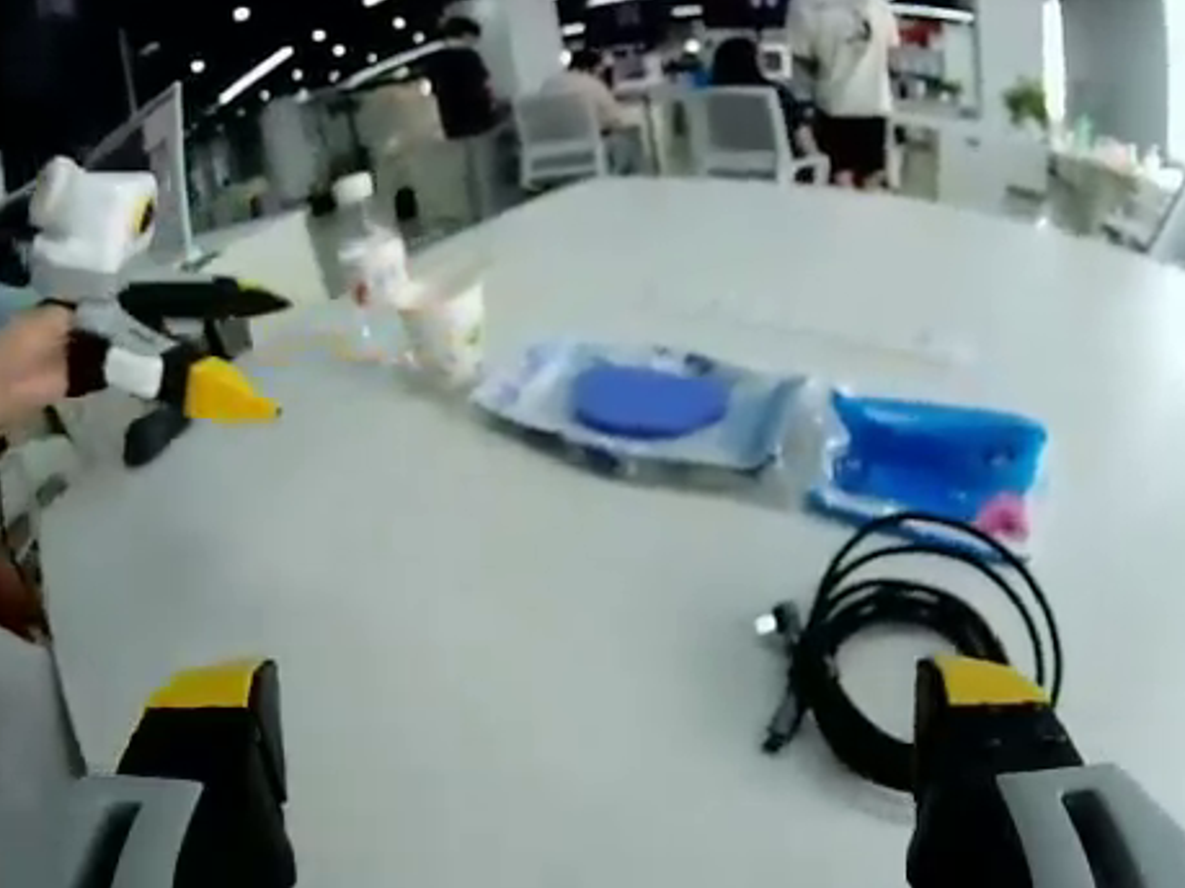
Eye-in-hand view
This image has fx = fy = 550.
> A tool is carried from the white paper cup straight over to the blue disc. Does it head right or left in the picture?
right
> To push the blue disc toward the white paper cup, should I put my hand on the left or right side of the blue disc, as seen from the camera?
right
